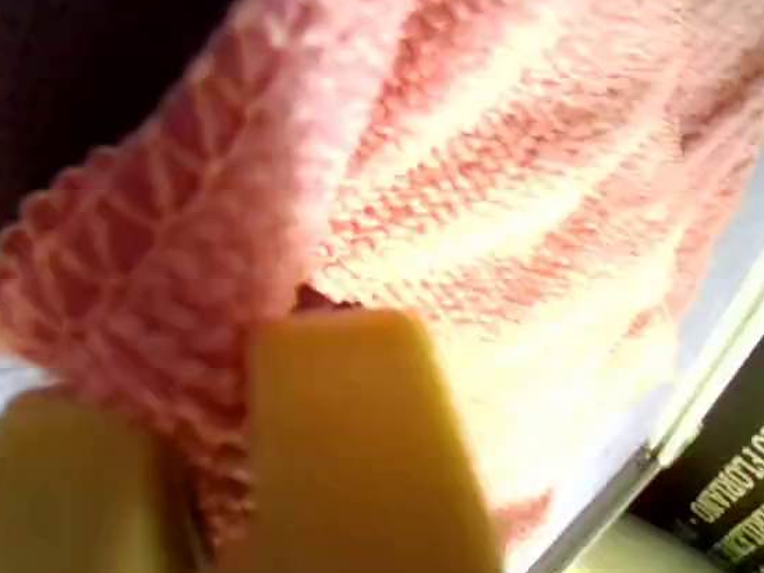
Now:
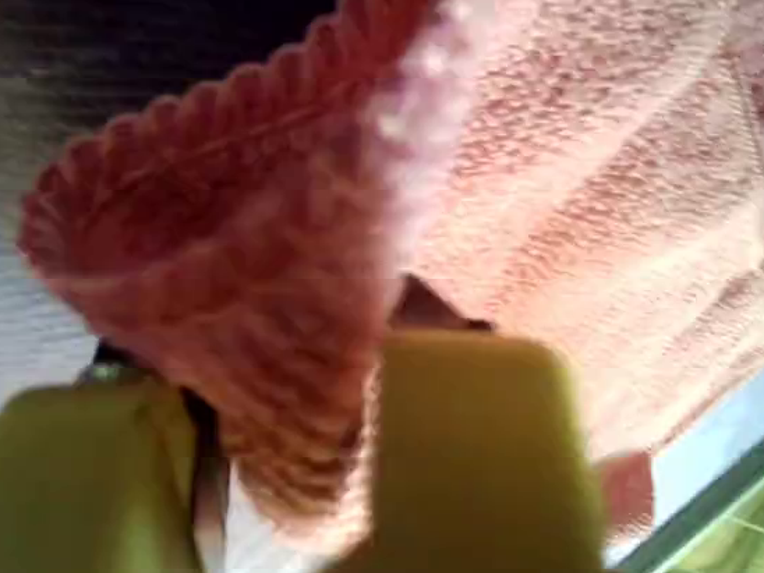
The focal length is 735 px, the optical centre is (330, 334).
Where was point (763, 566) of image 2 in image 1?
out of view
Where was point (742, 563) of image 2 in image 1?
out of view
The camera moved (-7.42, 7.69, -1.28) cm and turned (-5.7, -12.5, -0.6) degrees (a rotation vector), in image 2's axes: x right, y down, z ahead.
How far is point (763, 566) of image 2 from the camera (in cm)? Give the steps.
Match in image 1: out of view, so can't triangulate
Depth by eye ≈ 79.1 cm
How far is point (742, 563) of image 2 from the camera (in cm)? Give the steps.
Match in image 1: out of view, so can't triangulate
Depth by eye ≈ 80.3 cm
